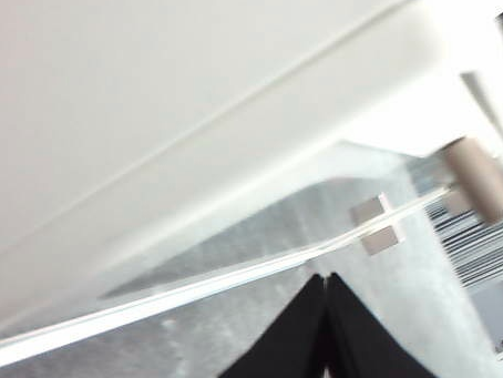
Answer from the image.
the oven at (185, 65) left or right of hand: Left.
